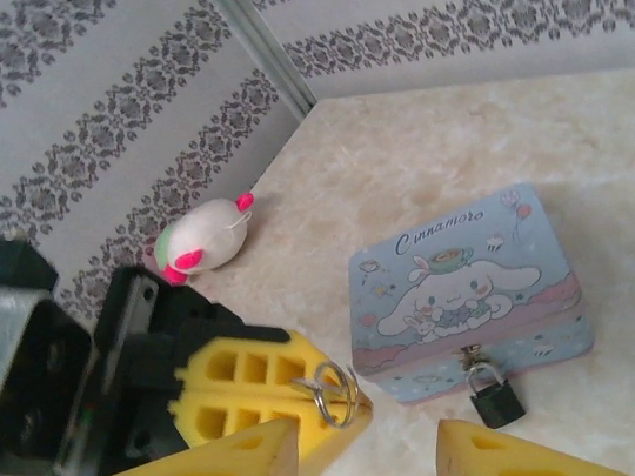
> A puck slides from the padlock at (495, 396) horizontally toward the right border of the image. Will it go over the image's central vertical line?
no
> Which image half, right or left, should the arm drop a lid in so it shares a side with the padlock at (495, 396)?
right
